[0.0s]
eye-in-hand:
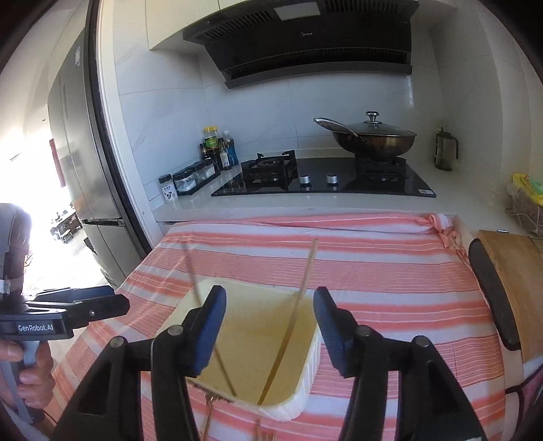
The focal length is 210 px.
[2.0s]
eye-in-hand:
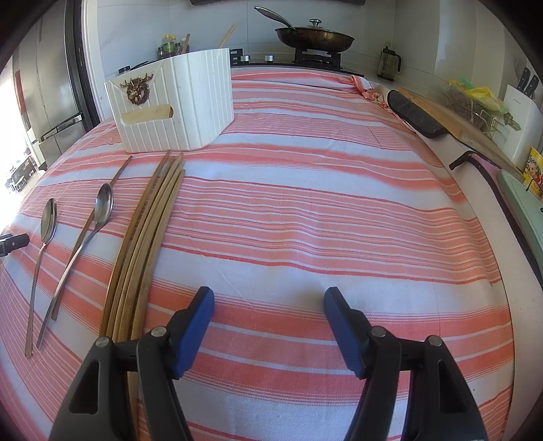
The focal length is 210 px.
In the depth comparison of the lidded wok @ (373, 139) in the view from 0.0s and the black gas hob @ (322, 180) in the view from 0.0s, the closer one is the lidded wok.
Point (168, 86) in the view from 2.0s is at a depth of six inches.
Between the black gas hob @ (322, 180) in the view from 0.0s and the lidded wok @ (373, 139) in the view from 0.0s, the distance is nine inches.
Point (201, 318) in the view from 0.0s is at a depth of three inches.
